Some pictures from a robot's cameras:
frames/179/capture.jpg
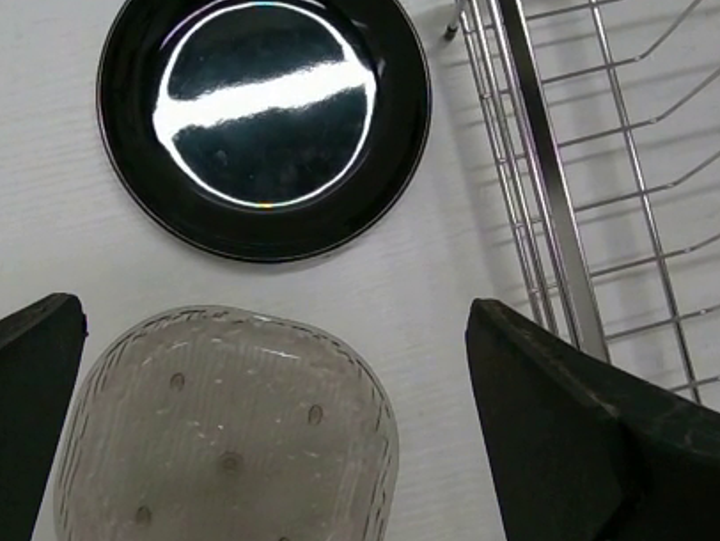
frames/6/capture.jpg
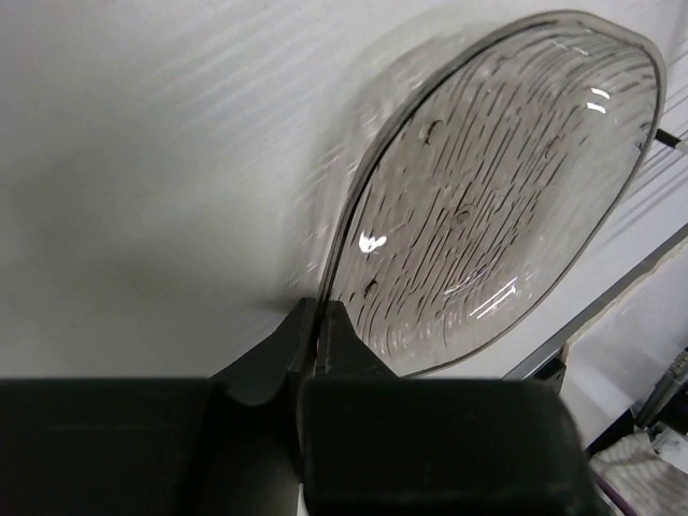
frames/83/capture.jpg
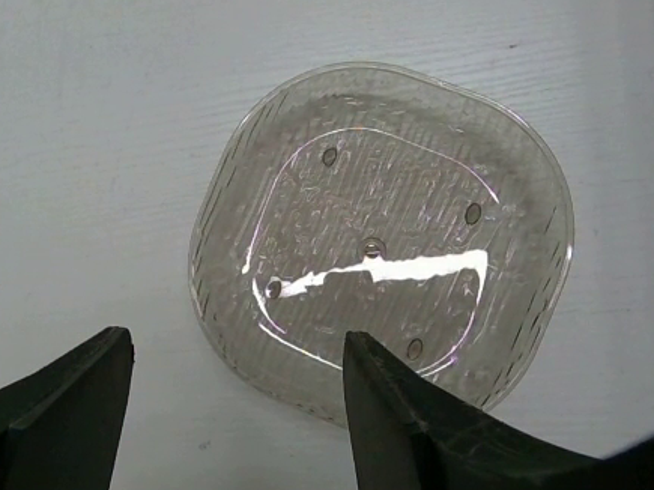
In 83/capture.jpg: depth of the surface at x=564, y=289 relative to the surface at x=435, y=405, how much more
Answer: Around 16.1 centimetres.
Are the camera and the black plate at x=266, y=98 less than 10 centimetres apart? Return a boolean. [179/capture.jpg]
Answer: False
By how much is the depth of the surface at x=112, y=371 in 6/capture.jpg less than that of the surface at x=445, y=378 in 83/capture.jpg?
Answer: 12.2 centimetres.
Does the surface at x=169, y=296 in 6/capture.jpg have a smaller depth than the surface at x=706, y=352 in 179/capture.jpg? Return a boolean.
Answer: True
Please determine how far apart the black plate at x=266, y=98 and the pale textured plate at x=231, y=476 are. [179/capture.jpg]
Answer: Around 17.4 centimetres.
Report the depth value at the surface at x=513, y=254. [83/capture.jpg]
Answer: Around 25.2 centimetres.
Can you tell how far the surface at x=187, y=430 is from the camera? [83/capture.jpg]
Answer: Around 25.3 centimetres.
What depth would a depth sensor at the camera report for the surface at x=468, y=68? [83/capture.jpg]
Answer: Around 26.7 centimetres.
